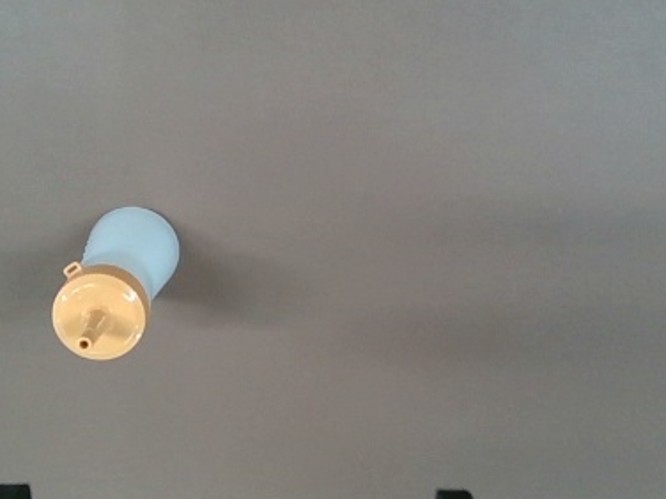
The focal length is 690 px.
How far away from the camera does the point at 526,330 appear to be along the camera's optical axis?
23.06 inches

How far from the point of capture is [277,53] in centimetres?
50.9

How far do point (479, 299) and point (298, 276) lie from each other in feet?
0.495

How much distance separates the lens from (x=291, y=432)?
0.587 m

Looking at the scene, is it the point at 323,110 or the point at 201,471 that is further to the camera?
the point at 201,471

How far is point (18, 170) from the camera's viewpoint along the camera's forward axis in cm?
50.9

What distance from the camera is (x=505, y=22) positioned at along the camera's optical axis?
0.522 meters

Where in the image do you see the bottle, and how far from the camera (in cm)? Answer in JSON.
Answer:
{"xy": [112, 292], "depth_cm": 37.9}

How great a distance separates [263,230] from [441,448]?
250 millimetres

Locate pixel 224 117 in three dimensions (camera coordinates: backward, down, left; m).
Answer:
(-0.516, -0.100, 0.083)

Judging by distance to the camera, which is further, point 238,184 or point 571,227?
point 571,227

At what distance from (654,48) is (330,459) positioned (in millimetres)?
421

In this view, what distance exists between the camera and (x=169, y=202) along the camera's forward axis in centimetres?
52.8

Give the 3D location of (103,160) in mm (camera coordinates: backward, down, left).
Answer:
(-515, -69, 176)

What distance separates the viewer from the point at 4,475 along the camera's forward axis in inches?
22.44

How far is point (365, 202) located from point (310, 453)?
0.225 meters

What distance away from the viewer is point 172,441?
0.578 metres

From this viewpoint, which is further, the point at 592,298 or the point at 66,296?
the point at 592,298
